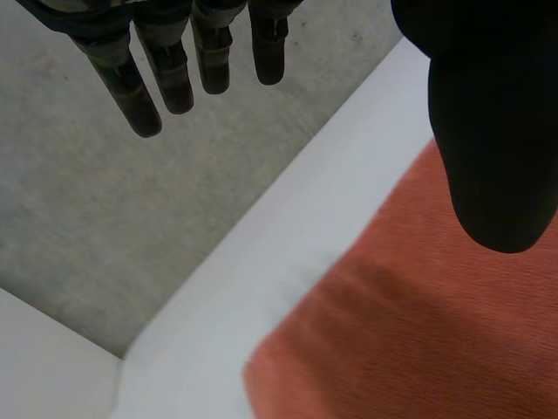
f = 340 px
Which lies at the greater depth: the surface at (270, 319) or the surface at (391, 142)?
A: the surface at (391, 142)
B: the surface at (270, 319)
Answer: A
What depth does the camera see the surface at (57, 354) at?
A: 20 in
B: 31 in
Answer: A
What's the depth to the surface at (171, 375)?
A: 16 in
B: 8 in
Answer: A
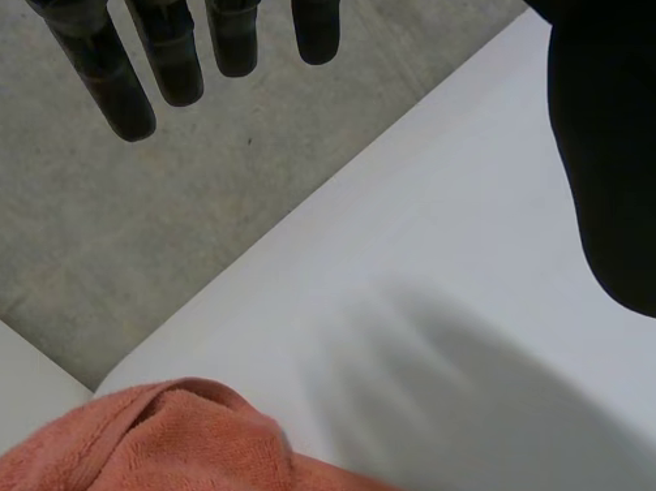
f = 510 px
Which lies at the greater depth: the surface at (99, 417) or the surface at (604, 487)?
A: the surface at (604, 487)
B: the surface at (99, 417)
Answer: B
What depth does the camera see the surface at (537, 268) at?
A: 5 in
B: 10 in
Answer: B
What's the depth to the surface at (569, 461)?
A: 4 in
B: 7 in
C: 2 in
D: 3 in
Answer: B
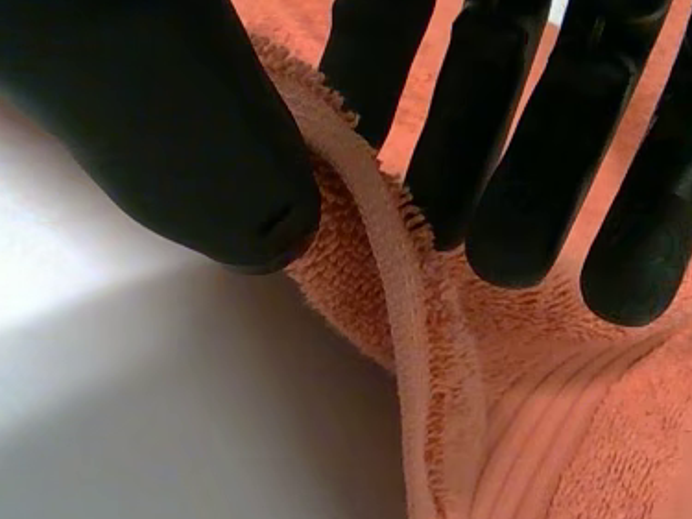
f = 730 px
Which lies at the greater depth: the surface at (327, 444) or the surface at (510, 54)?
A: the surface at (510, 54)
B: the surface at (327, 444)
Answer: B
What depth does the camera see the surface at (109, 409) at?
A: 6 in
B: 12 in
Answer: A
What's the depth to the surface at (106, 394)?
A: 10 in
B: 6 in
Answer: B
